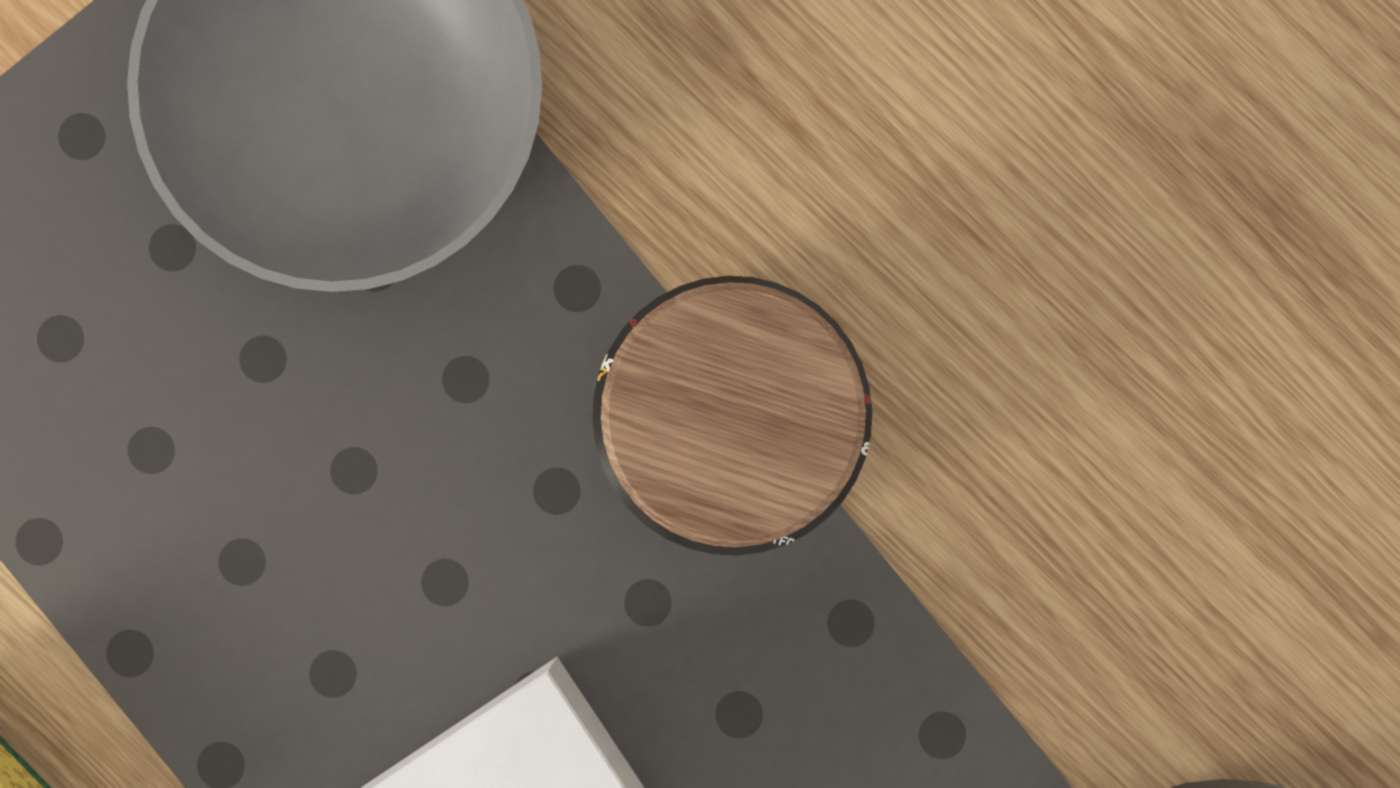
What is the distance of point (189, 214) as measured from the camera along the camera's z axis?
30.16 inches

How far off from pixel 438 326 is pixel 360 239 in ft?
0.117

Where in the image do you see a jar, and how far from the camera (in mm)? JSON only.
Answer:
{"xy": [732, 415], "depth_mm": 668}

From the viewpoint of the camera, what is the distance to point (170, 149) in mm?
776

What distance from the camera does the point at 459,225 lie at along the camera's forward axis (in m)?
0.774

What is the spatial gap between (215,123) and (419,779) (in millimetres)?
206

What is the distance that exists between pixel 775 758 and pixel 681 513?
0.153 meters

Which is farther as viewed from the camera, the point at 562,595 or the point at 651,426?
the point at 562,595

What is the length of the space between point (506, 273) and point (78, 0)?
86.1cm

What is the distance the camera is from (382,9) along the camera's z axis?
0.796 metres

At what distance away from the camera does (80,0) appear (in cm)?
157.7

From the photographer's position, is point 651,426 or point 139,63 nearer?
point 651,426

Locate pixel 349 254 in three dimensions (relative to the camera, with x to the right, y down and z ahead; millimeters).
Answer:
(-104, -41, 781)

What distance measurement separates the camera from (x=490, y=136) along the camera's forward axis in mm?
785

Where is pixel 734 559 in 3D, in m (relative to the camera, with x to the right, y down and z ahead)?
(0.010, 0.050, 0.797)

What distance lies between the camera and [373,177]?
795mm

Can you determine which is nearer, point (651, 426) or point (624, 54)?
point (651, 426)

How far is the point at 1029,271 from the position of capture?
2.623 ft
